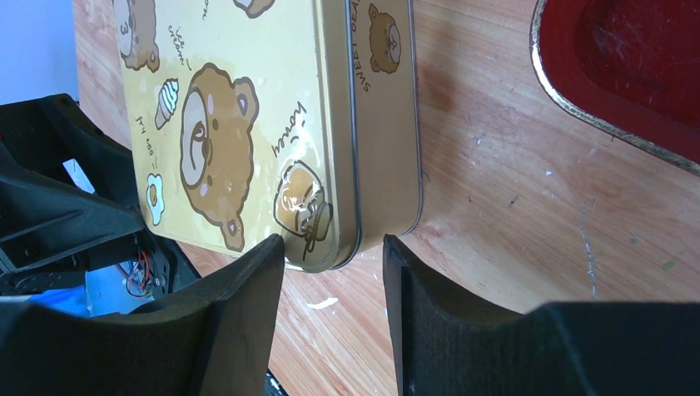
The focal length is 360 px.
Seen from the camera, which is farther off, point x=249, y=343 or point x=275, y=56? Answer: point x=275, y=56
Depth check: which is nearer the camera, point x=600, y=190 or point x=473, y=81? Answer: point x=600, y=190
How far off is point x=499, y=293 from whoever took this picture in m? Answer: 0.157m
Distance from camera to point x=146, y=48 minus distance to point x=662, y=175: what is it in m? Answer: 0.094m
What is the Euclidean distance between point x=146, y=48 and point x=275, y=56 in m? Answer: 0.120m
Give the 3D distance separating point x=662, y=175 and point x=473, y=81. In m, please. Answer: 0.073m
